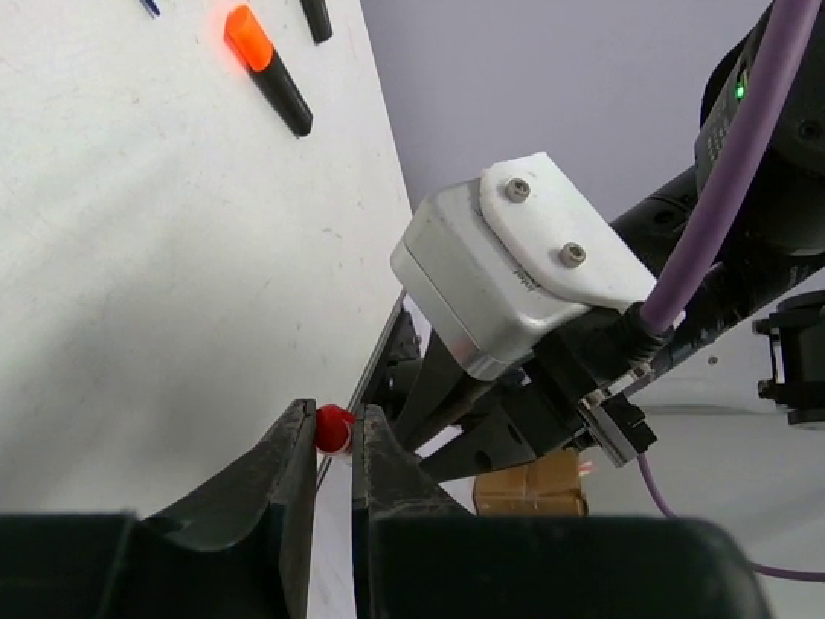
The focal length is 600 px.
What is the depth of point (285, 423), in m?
0.126
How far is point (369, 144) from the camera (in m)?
0.627
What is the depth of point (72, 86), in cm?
27.8
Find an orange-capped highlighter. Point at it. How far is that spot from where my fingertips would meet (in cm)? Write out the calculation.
Where the fingertips would meet: pixel (337, 417), depth ≈ 14.9 cm
Orange-capped highlighter: pixel (269, 70), depth ≈ 42.2 cm
Forward = object depth - fingertip depth = 42.2 - 14.9 = 27.3 cm
Right of the fingertips ≈ -5.8 cm
Down from the fingertips ≈ -21.5 cm
Distance = √(forward² + right² + down²) = √(27.3² + (-5.8)² + (-21.5)²) = 35.2 cm
